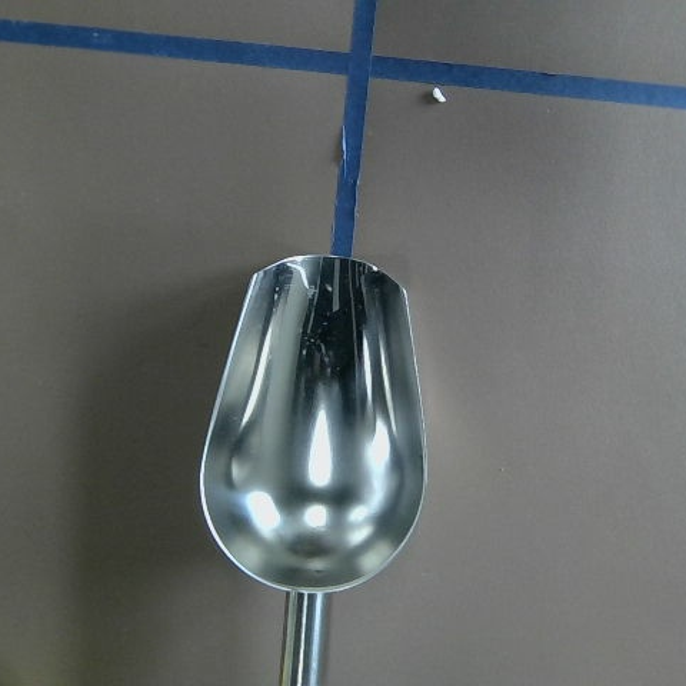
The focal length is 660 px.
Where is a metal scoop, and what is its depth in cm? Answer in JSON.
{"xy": [313, 470], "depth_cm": 29.8}
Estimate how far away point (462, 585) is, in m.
0.334
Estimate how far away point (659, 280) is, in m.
0.321
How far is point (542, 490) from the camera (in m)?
0.330
